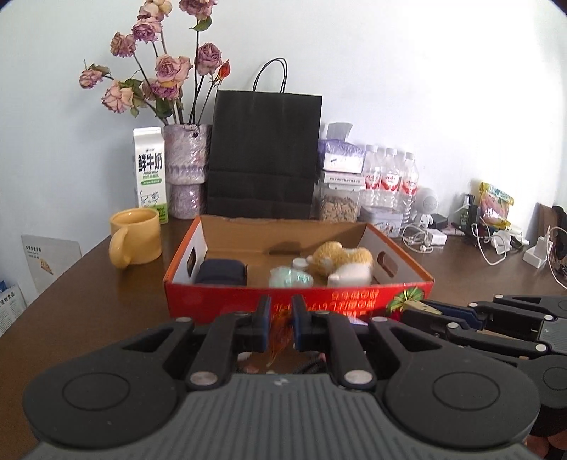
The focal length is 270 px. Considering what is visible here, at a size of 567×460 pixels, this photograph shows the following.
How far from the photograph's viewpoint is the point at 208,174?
60.8cm

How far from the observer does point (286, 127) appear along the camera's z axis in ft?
1.881

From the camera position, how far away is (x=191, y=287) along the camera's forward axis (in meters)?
0.255

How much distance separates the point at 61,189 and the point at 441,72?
1.348m

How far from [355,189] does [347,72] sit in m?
0.342

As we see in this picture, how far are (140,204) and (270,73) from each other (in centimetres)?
47.1

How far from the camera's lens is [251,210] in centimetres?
63.9

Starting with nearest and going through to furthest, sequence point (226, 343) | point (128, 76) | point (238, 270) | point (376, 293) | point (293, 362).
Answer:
point (226, 343), point (293, 362), point (376, 293), point (238, 270), point (128, 76)

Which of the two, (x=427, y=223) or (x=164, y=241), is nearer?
(x=164, y=241)

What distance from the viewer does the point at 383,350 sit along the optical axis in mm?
76

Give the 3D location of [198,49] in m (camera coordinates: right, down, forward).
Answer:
(-0.173, -0.389, 0.429)

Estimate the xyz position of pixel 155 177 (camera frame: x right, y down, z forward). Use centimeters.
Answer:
(-29.3, -13.5, 55.4)

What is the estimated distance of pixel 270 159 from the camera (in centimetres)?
59.9

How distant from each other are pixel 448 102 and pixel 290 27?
53.1 cm

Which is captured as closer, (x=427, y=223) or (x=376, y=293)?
(x=376, y=293)

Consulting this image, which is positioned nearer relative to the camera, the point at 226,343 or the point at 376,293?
the point at 226,343

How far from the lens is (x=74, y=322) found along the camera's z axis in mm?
255

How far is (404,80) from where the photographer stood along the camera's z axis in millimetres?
616

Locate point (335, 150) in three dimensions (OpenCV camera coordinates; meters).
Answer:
(0.120, -0.193, 0.565)

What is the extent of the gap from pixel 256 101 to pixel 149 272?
17.28 inches

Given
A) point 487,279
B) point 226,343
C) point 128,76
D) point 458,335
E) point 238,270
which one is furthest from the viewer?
point 128,76

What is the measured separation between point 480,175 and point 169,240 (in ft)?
3.207

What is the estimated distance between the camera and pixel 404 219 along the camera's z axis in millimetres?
714
